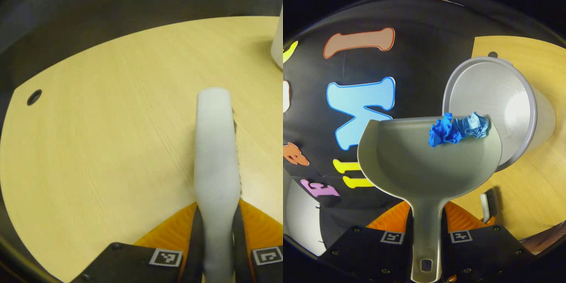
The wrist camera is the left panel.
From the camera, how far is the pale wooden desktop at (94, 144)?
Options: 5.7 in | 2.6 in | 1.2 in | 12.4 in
12.4 in
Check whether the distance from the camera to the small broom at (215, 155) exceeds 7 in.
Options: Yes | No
No
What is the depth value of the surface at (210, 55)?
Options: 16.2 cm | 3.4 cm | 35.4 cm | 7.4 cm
35.4 cm
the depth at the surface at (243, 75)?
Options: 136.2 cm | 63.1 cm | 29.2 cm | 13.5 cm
29.2 cm
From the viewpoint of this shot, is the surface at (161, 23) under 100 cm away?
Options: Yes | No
Yes
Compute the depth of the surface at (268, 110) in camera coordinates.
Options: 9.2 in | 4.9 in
9.2 in
